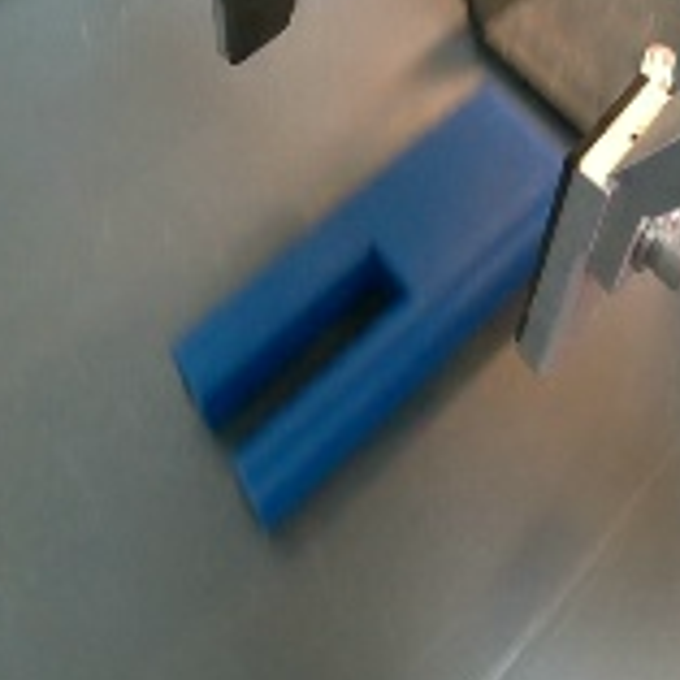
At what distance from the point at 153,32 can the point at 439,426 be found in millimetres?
140

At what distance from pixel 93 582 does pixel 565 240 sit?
4.42 inches

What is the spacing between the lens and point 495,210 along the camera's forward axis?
0.541 feet

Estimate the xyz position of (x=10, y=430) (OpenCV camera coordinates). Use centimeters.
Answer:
(-8.1, 1.7, 16.7)

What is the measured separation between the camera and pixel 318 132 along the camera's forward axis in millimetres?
199

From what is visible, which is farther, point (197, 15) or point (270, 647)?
point (197, 15)

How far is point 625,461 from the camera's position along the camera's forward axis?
6.02 inches

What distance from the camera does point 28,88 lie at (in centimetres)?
21.6

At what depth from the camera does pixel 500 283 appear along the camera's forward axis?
0.160 metres

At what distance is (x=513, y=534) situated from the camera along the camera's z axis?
148mm

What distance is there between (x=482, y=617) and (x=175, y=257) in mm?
104

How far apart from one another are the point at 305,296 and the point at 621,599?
0.083m

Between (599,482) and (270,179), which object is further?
(270,179)

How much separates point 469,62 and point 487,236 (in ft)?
0.211

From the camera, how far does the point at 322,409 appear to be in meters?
0.147

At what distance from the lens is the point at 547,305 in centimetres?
12.2

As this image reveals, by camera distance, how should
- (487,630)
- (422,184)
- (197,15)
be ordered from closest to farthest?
(487,630), (422,184), (197,15)

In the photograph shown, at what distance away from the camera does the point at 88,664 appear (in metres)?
0.143

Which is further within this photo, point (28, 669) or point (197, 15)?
point (197, 15)

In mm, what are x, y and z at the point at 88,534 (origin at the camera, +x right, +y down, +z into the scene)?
(-57, 33, 155)

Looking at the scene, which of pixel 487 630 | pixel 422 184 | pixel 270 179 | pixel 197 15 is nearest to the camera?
pixel 487 630

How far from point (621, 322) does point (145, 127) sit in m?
0.142

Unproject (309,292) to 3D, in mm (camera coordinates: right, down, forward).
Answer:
(-7, -8, 159)
